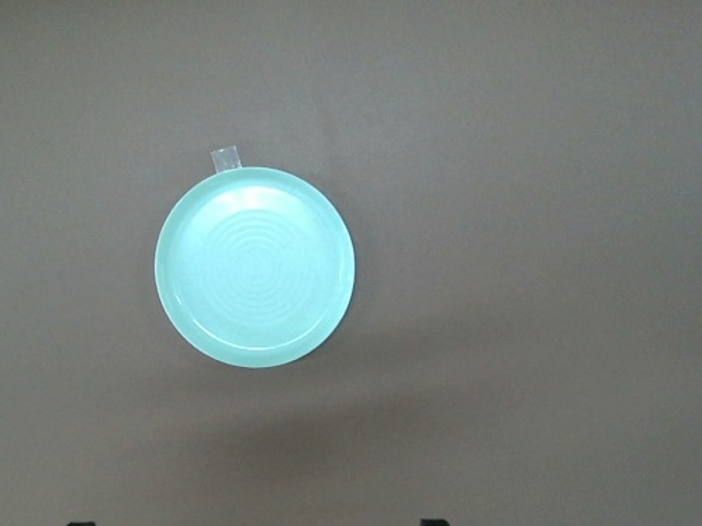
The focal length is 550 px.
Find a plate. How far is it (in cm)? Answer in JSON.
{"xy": [255, 251], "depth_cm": 51.2}
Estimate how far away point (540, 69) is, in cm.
48.2
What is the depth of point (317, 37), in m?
0.48
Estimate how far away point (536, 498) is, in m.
0.54
